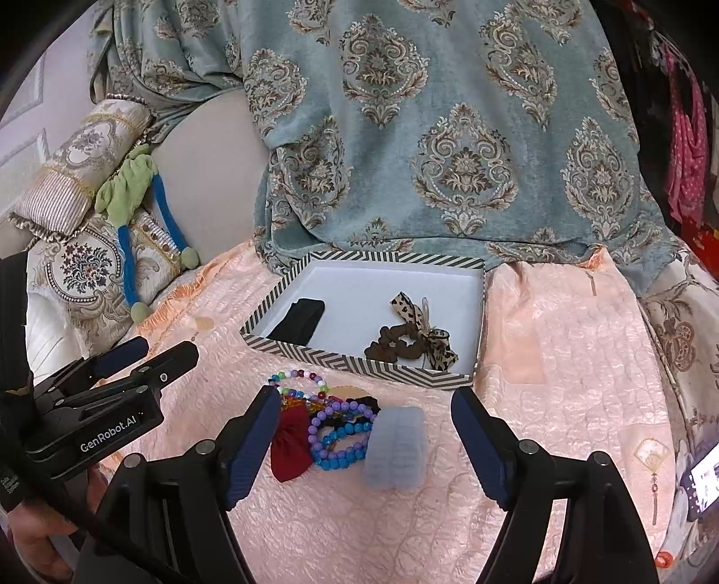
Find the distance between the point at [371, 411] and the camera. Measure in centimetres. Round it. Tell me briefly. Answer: From the lens, the point at [371, 411] is about 27 centimetres away.
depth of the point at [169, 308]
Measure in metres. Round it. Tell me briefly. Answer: Seen from the camera, the point at [169, 308] lies at a depth of 0.54 metres.
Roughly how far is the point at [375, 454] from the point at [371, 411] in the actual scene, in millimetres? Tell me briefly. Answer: The real-world distance between the point at [375, 454] and the point at [371, 411] is approximately 60 millimetres.
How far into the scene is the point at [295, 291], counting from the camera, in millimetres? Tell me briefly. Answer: The depth of the point at [295, 291] is 496 millimetres.
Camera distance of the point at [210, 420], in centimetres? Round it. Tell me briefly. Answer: The estimated depth of the point at [210, 420] from the camera is 31 centimetres.
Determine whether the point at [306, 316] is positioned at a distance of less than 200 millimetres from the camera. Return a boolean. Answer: False
